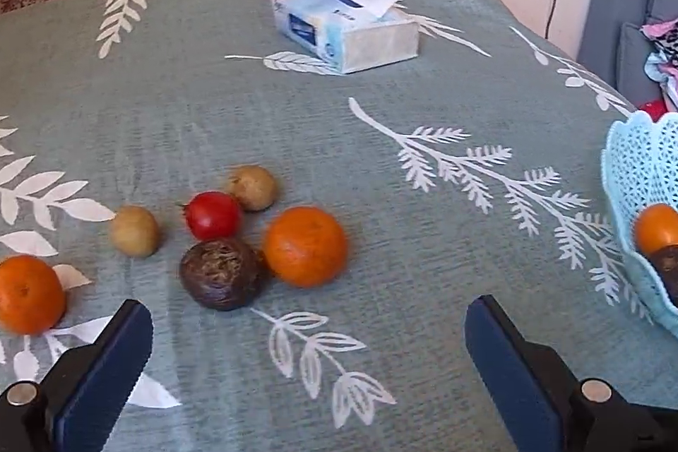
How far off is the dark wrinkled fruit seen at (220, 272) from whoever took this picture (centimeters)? 19.0cm
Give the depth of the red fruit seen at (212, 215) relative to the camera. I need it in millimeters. 216mm
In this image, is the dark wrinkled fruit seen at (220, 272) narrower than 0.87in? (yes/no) No
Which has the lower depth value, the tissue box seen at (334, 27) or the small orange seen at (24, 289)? The small orange
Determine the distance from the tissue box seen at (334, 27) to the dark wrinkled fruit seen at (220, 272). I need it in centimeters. 24.2cm
